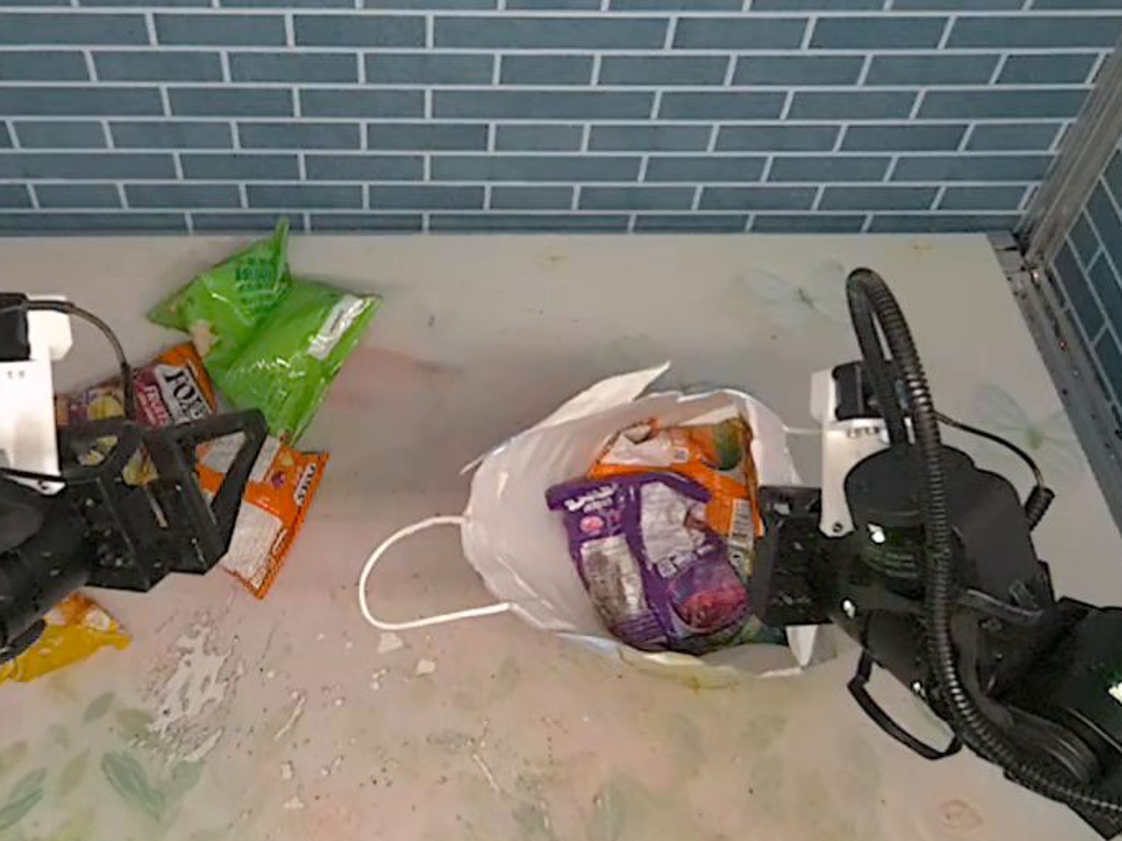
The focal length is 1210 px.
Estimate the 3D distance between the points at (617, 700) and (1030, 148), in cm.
70.7
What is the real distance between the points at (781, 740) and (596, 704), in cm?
14.0
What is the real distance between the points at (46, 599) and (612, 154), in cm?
81.9
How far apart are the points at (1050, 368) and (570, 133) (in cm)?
52.3
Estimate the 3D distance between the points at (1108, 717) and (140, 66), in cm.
93.3
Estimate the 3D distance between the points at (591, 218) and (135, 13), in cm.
50.4
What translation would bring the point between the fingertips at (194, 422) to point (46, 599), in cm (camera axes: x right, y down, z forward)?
-4.5, 7.1, -10.4
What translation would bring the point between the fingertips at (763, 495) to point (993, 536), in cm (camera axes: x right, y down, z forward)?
3.1, -1.2, -23.4
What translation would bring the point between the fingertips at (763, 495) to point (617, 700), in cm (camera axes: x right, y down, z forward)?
-6.0, 18.1, 18.6
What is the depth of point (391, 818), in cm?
87.1
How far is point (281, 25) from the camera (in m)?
1.091
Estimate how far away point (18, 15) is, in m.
1.085
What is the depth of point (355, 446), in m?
1.093
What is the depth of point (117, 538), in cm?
53.8
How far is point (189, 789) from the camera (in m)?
0.884
